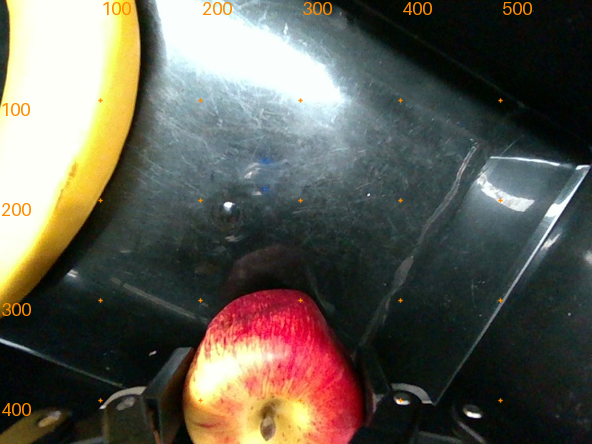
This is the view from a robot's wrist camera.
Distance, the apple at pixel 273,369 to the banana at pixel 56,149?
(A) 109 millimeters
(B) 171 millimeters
A
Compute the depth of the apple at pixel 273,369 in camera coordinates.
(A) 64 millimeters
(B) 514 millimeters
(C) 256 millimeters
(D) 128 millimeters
D
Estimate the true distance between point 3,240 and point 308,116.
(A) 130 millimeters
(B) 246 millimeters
A
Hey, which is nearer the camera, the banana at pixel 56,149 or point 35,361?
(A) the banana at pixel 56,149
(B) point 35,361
A
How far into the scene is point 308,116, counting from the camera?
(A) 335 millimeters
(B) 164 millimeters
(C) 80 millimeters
B
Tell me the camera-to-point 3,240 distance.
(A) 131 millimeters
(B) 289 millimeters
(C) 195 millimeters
A
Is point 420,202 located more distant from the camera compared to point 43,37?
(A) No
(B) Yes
B
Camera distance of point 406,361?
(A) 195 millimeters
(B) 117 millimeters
A
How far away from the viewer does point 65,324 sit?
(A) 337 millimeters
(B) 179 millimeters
B
